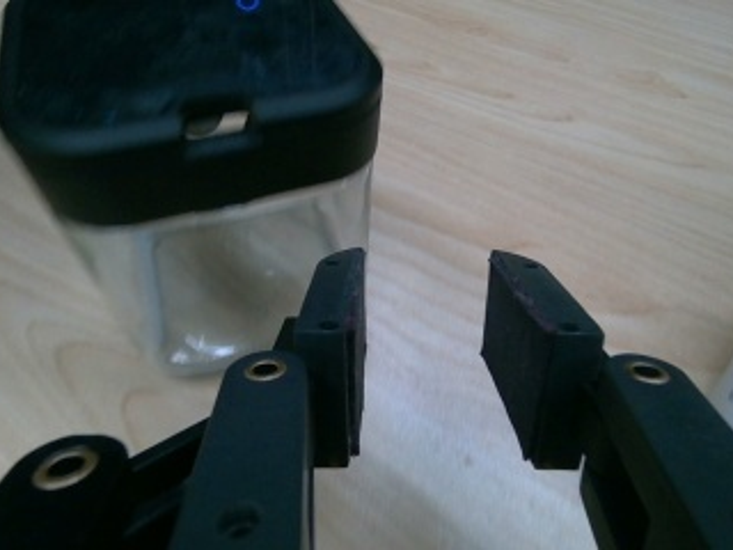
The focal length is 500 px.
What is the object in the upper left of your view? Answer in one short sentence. It is a clear container with a dark lid.
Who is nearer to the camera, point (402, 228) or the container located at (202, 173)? container located at (202, 173)
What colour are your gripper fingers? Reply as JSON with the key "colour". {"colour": "black"}
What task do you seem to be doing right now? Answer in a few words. Possibly reaching for a container.
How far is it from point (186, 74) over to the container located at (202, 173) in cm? 2.0
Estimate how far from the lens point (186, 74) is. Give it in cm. 9.6
